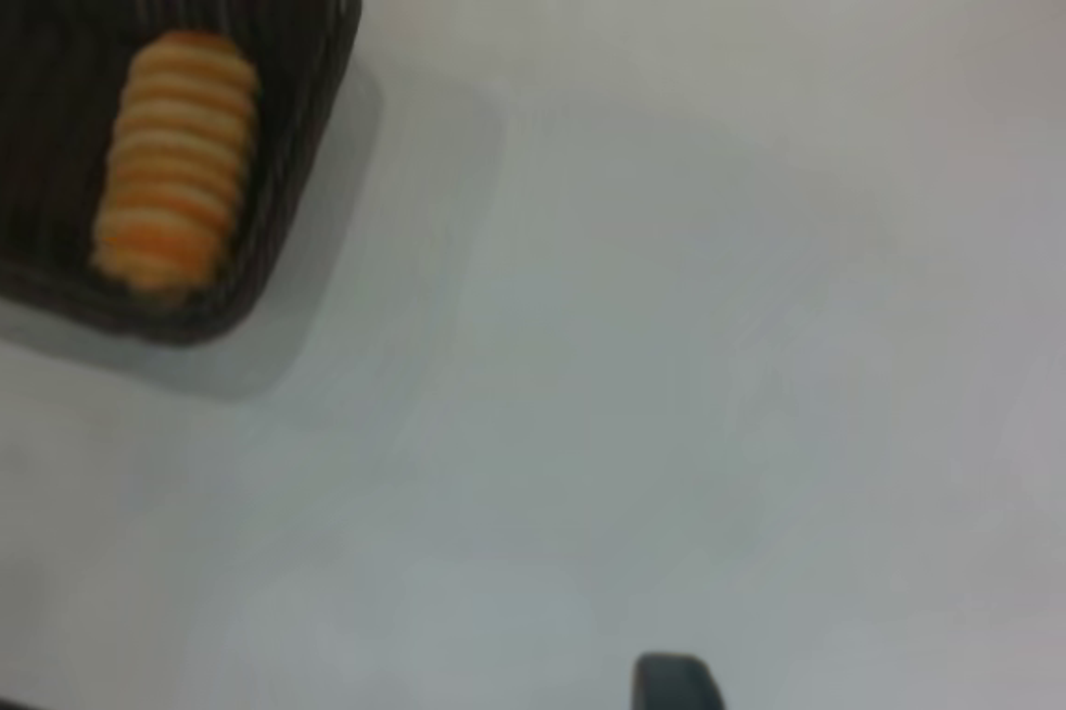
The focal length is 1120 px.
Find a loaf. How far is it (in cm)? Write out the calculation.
Location: (177, 158)
Endpoints: (107, 153), (247, 183)
Size in the image = sqrt((247 - 107)^2 + (183 - 153)^2) = 143 px
Real size ≈ 6.5 cm
Depth = focal length * real size / size in the image = 1120 * 6.5 / 143 = 50.9 cm
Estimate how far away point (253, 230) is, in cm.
50.3
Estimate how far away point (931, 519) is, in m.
0.55
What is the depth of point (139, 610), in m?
0.53
